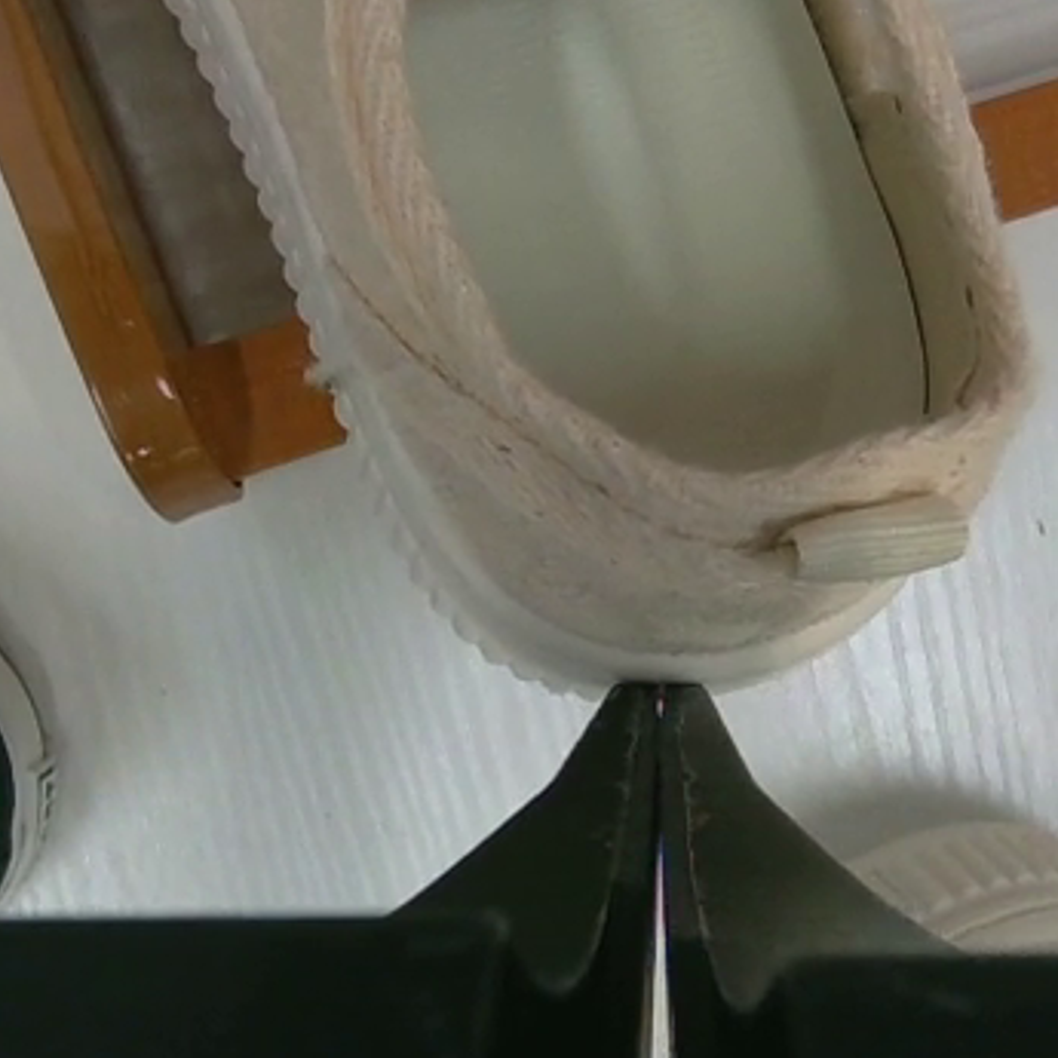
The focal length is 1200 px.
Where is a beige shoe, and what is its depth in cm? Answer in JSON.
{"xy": [596, 108], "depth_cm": 15.4}
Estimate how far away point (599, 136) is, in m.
0.154
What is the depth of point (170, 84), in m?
0.167
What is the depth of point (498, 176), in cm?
15.4
